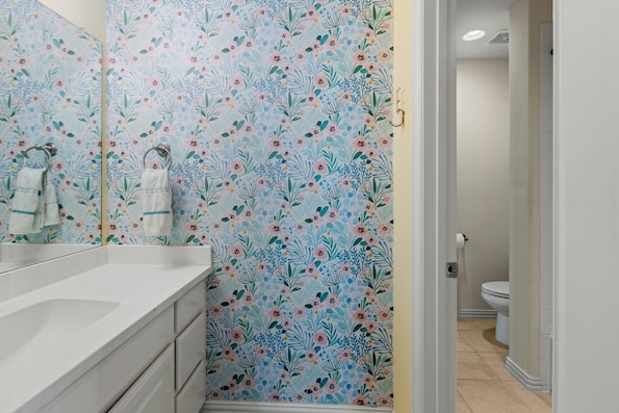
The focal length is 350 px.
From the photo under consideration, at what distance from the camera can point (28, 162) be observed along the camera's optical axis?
139 centimetres

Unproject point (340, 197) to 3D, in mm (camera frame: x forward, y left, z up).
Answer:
(1822, -164, 50)

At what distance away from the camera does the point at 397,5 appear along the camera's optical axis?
5.46 ft

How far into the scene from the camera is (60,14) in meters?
1.58

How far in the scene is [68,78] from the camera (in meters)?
1.62

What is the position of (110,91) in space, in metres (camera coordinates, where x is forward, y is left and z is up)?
(1.86, 1.06, 0.62)

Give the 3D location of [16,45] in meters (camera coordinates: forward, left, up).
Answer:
(1.32, 1.11, 0.61)

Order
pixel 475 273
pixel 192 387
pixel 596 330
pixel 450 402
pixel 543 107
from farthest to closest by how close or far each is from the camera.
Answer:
pixel 475 273, pixel 543 107, pixel 192 387, pixel 450 402, pixel 596 330

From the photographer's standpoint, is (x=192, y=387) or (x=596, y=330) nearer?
(x=596, y=330)

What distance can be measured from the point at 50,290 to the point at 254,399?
1113mm

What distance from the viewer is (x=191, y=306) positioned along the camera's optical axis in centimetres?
162

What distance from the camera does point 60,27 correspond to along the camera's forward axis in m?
1.57

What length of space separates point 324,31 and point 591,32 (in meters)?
1.60

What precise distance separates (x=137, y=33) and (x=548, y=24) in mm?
2486

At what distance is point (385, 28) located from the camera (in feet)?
5.86

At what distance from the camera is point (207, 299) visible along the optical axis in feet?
6.14

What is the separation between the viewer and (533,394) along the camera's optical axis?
6.97 feet

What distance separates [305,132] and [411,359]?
45.6 inches

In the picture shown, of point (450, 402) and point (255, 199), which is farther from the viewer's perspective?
point (255, 199)

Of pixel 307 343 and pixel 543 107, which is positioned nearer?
pixel 307 343

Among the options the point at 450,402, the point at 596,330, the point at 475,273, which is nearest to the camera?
the point at 596,330

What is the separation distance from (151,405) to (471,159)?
3136mm

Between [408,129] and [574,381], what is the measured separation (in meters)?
1.17
